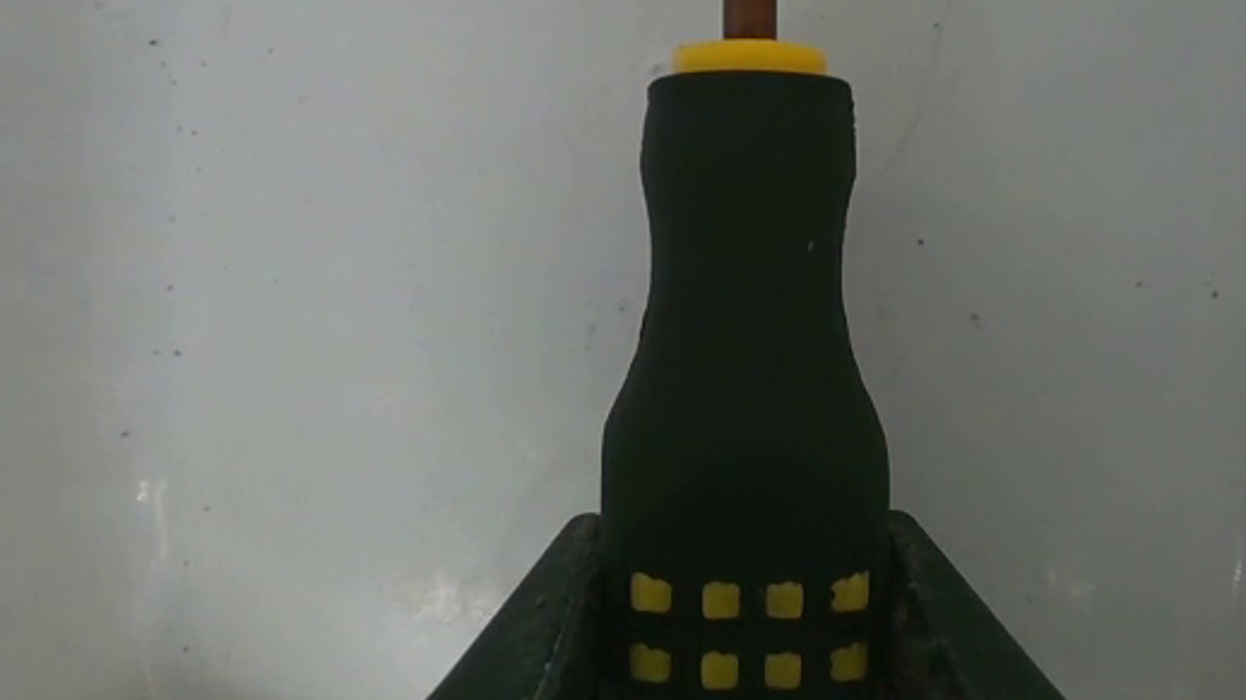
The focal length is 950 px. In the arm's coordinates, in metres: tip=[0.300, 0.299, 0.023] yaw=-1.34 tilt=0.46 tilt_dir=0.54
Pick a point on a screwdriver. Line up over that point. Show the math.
Screwdriver: at (746, 342)
Spot straight below the gripper: (743, 566)
Error right in the image ≈ 0.003 m
Error up in the image ≈ 0.026 m
Image right, in the arm's axes = (cos(yaw), sin(yaw)) = (cos(-1.34), sin(-1.34)) = (0.229, -0.973)
Image up, in the arm's axes = (-sin(yaw), cos(yaw)) = (0.973, 0.229)
Move = error right × image right + error up × image up = 0.003 × (0.229, -0.973) + 0.026 × (0.973, 0.229) = (0.026, 0.003) m
Target = tip + move = (0.300, 0.299) + (0.026, 0.003) = (0.326, 0.302) m
Length of the move = √(0.026² + 0.003²) = 0.026 m
Lined up to begin with (within 0.02 m)? 0.026 ≥ 0.02, so no
